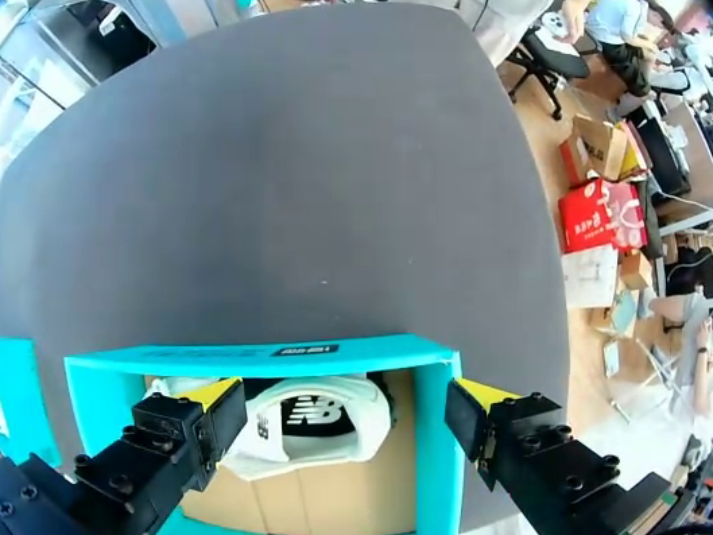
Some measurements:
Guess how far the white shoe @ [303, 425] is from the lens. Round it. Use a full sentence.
The estimated depth of the white shoe @ [303, 425] from the camera is 25 cm.
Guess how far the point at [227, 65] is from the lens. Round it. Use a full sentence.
The estimated depth of the point at [227, 65] from the camera is 37 cm.
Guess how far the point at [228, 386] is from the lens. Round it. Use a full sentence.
The estimated depth of the point at [228, 386] from the camera is 10 cm.
